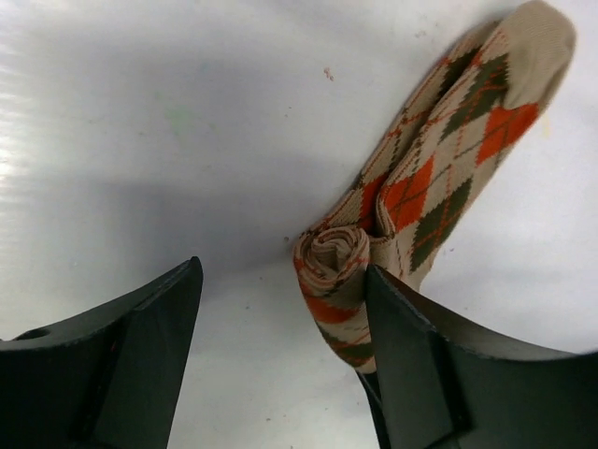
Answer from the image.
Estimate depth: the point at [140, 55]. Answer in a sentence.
The point at [140, 55] appears at a camera distance of 117 millimetres.
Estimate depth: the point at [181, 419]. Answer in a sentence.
The point at [181, 419] appears at a camera distance of 196 millimetres.
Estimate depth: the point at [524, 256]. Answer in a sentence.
The point at [524, 256] appears at a camera distance of 279 millimetres.
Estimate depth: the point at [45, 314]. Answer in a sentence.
The point at [45, 314] appears at a camera distance of 140 millimetres.
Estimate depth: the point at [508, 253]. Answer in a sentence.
The point at [508, 253] appears at a camera distance of 268 millimetres.
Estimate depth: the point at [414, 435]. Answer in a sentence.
The point at [414, 435] appears at a camera distance of 88 millimetres.
